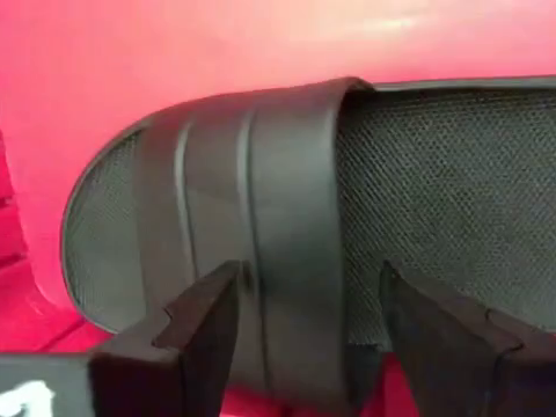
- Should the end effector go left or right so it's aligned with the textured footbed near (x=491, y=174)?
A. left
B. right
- B.
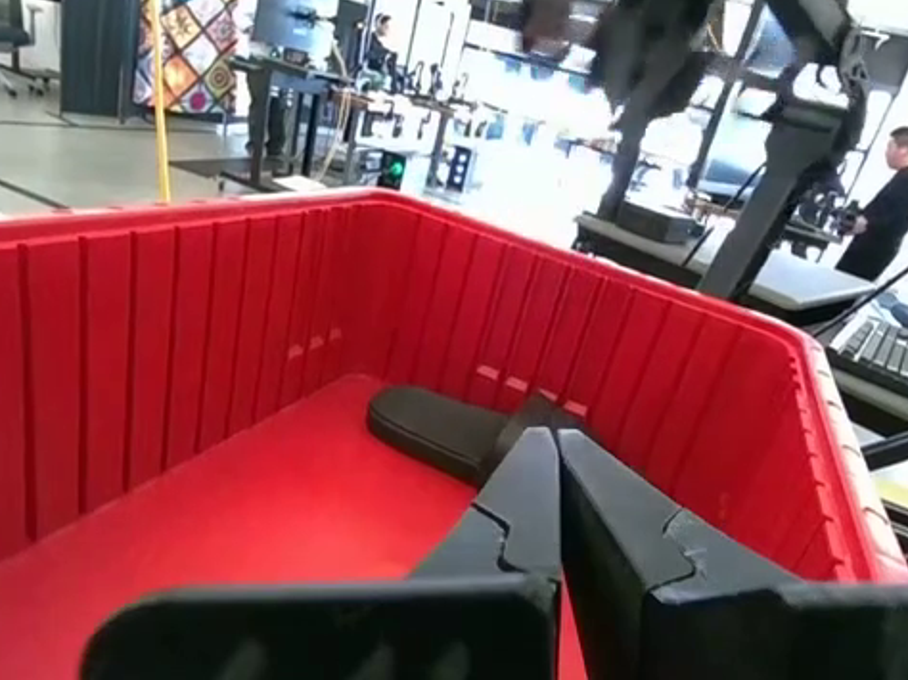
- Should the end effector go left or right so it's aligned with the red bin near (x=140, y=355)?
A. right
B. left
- B.
